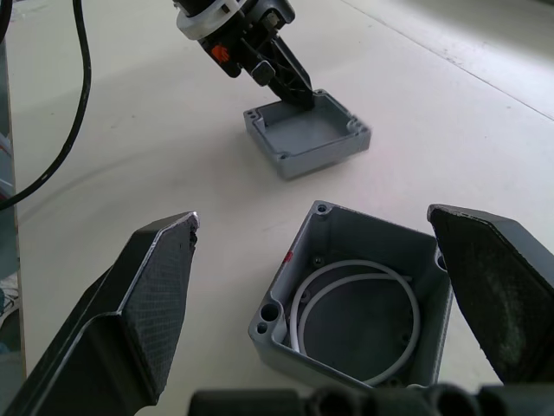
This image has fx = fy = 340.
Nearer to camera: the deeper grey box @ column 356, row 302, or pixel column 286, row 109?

The deeper grey box @ column 356, row 302.

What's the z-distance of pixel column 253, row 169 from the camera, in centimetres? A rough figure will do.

26 centimetres.

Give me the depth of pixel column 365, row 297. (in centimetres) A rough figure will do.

19 centimetres.

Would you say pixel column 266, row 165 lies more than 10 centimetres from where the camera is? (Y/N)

Y.

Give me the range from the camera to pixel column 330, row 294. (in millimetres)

190 millimetres.

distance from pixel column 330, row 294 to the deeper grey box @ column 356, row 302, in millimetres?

15 millimetres.

